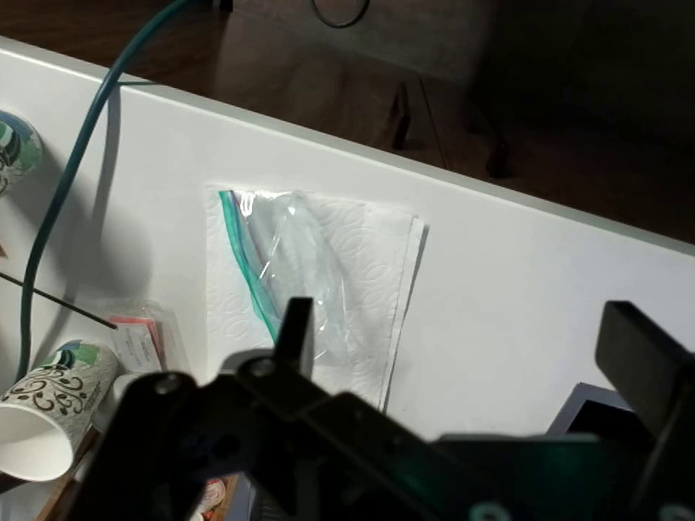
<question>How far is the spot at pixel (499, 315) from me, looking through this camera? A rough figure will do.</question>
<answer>About 49 centimetres from the camera.</answer>
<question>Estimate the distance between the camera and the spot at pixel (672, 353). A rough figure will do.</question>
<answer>Close to 13 centimetres.</answer>
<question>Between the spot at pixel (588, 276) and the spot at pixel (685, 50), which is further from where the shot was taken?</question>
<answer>The spot at pixel (685, 50), by depth.</answer>
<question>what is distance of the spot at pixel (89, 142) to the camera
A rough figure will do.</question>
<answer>Approximately 44 centimetres.</answer>
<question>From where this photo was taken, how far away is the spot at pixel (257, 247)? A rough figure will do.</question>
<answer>It's 47 centimetres away.</answer>
